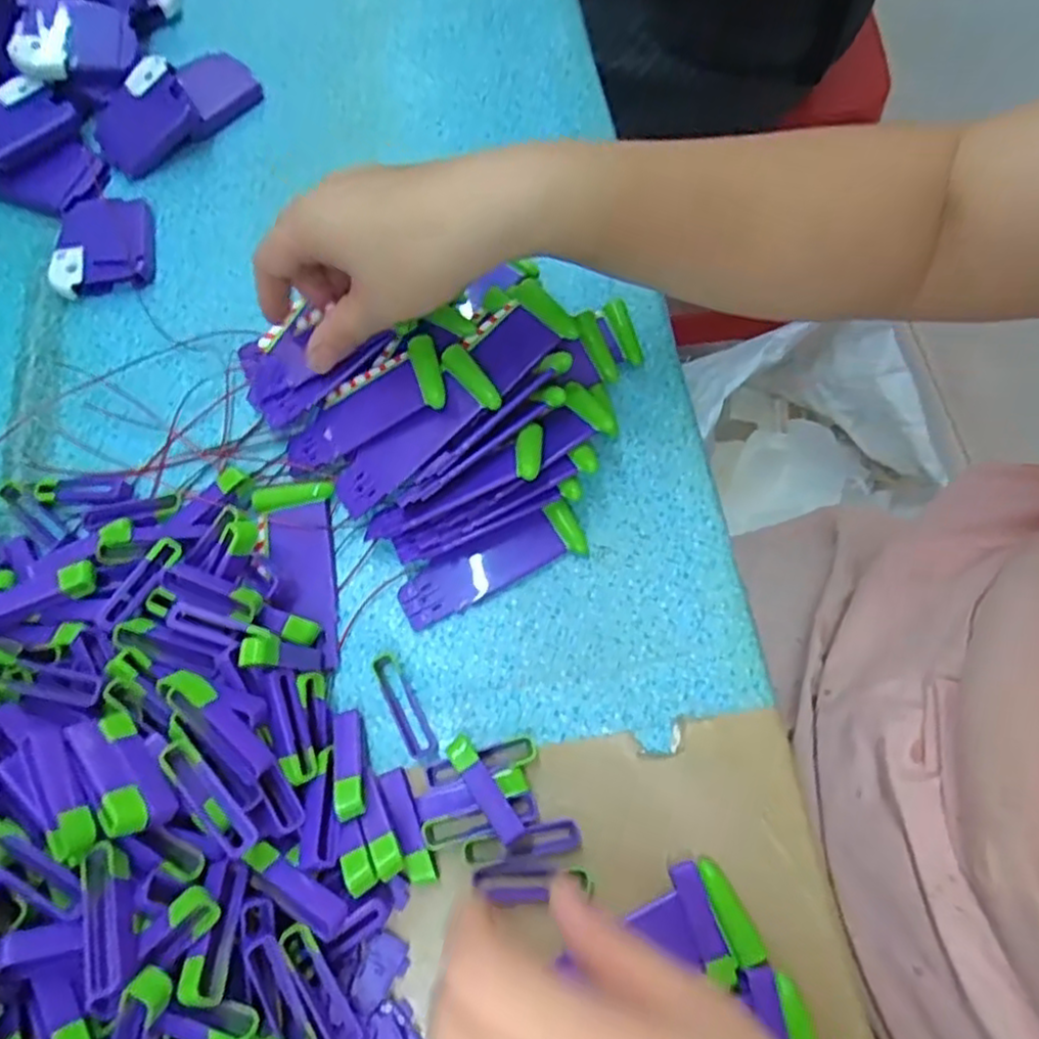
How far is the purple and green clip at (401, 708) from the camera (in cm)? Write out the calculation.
Opposite edges: (380, 655), (431, 764)
Physical size ≈ 5.2 cm
Size in the image = √((431 - 380)² + (764 - 655)²) = 120 px
Focal length ≈ 730 px
Depth = focal length · physical size / size in the image = 730 · 5.2 / 120 = 31.6 cm
